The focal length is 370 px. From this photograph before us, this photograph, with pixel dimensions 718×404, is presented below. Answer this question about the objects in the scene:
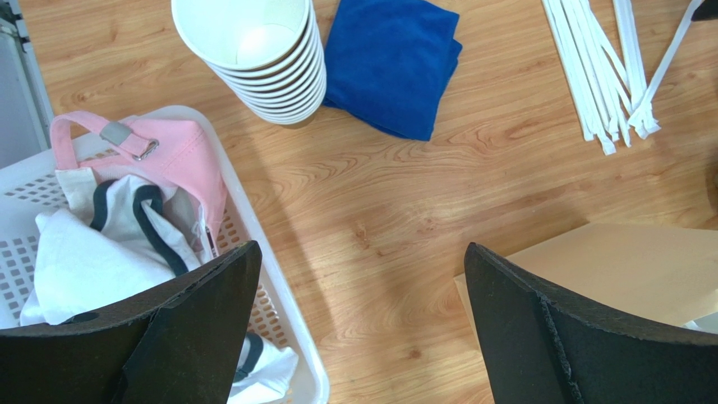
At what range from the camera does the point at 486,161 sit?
49.2cm

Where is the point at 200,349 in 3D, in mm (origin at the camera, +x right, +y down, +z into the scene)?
(-43, 38, 95)

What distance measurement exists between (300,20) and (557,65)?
413 mm

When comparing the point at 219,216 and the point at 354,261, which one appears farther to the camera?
the point at 354,261

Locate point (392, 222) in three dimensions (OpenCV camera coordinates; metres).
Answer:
(0.038, 0.022, 0.482)

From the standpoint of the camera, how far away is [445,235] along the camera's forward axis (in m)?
0.487

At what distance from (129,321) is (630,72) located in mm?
632

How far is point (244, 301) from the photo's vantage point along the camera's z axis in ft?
0.426

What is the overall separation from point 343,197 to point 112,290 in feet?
0.896

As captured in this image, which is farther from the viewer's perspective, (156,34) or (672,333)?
(156,34)

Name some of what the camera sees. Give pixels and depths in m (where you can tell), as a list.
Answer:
- white basket (278, 311)
- folded blue cloth (391, 63): 0.450 m

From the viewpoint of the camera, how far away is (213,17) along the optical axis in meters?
0.231

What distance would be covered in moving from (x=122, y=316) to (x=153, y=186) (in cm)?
36.4

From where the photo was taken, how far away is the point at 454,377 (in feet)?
1.602

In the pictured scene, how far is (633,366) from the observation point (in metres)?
0.056

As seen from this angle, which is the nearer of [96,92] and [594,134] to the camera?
[96,92]

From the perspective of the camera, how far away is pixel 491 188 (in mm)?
492

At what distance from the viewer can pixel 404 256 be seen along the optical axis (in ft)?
1.584
